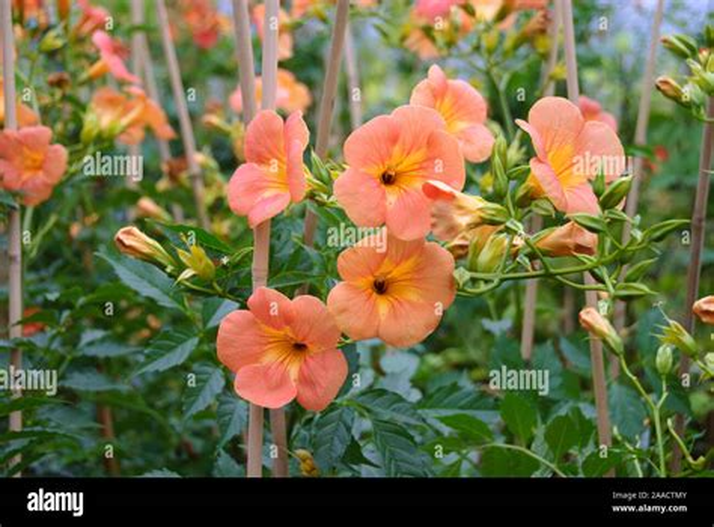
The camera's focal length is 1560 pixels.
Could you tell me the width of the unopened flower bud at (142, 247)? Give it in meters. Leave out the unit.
0.014

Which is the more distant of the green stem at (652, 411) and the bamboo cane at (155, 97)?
bamboo cane

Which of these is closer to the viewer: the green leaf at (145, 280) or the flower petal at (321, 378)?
flower petal

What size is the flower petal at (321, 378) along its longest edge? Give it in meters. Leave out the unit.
0.036

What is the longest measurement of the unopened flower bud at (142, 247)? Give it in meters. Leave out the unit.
0.038

